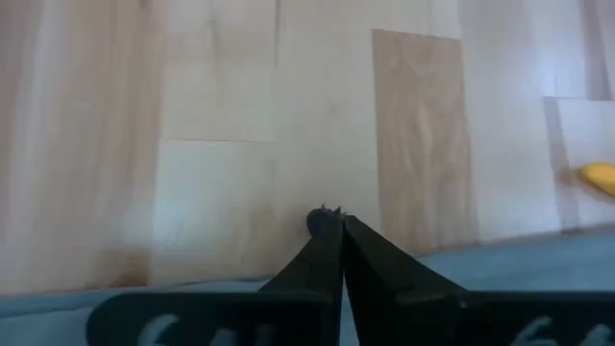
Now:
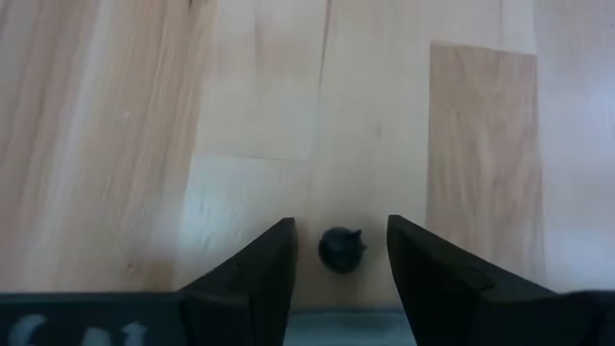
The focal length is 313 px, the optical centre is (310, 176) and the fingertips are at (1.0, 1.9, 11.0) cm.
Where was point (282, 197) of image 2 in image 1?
[250, 178]
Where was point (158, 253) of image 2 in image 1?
[134, 243]
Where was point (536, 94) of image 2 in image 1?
[462, 73]
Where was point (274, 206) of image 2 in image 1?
[243, 187]
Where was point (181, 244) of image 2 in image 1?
[156, 233]
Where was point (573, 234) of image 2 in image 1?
[497, 190]
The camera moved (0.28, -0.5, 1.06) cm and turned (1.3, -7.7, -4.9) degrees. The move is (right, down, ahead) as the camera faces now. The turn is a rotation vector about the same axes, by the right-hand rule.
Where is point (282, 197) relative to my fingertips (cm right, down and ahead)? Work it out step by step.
Match in image 1: (250, 178)
Lens distortion: small
Corrected for the turn = (250, 178) rotated by (-1.3, 7.7, 4.9) degrees = (292, 182)
Shift in y = 182 - 197 = -15 px
Pixels from centre = 182 - 176 = 6 px
Depth = (focal length * move down - pixels from centre * move ahead) / shift = (313 * (-0.5) - 6 * 1.06) / (-15) = (-156.5 - 6.36) / (-15) = -162.86 / (-15) = 10.9 cm
Right of the camera = (x - centre x) * depth / focal length = (282 - 310) * 10.9 / 313 = -1.0 cm
Down from the camera = (y - centre y) * depth / focal length = (197 - 176) * 10.9 / 313 = 0.7 cm
From the fingertips = (right, down, depth) - fingertips = (-1.0, 0.7, 10.9) - (1.0, 1.9, 11.0) = (-2.0, -1.2, -0.1) cm
Between the fingers? maybe
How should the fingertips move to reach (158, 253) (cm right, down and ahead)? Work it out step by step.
Match in image 1: (134, 243)
Lens distortion: small
Corrected for the turn = (134, 243) rotated by (-1.3, 7.7, 4.9) degrees = (180, 233)
Shift in x = 180 - 158 = 22 px
Pixels from centre = 180 - 310 = -130 px
Depth = (focal length * move right - pixels from centre * move ahead) / shift = (313 * 0.28 - (-130) * 1.06) / 22 = (87.64 - (-137.8)) / 22 = 225.44 / 22 = 10.2 cm
Right of the camera = (x - centre x) * depth / focal length = (158 - 310) * 10.2 / 313 = -5.0 cm
Down from the camera = (y - centre y) * depth / focal length = (253 - 176) * 10.2 / 313 = 2.5 cm
From the fingertips = (right, down, depth) - fingertips = (-5.0, 2.5, 10.2) - (1.0, 1.9, 11.0) = (-6.0, 0.6, -0.8) cm
Between the fingers? no
